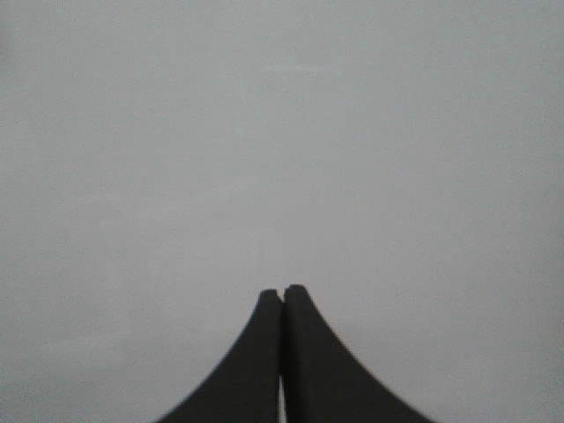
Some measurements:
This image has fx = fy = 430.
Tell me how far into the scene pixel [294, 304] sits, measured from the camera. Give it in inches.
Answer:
~4.0 inches.
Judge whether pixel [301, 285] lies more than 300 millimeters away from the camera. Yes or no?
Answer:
No.
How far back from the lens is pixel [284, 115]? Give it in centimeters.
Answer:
~22.6 centimeters.
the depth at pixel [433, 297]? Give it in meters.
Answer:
~0.248 meters.
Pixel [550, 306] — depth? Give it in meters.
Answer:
~0.250 meters.
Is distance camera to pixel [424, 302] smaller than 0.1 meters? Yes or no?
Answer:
No.
